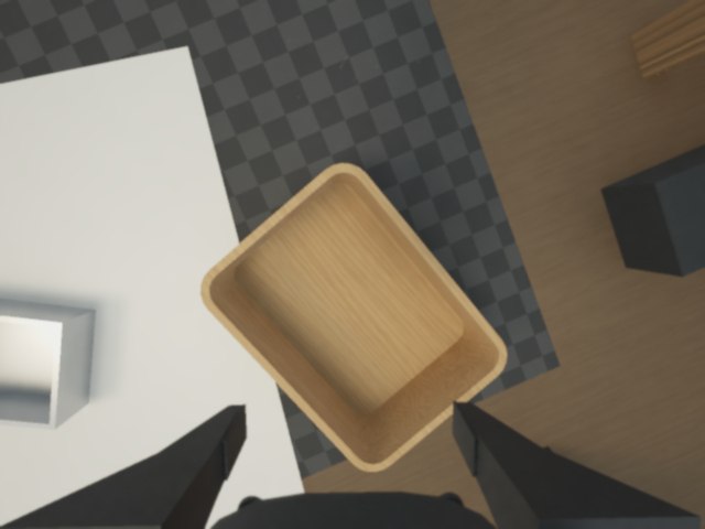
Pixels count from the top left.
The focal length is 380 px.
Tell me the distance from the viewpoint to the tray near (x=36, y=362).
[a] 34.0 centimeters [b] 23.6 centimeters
a

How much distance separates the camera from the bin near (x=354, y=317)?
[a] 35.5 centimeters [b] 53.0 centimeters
a

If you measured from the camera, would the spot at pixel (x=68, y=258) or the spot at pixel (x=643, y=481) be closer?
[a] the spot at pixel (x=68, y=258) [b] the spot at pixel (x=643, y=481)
a

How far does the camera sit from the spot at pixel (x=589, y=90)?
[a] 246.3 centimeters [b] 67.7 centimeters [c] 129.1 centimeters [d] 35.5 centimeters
c

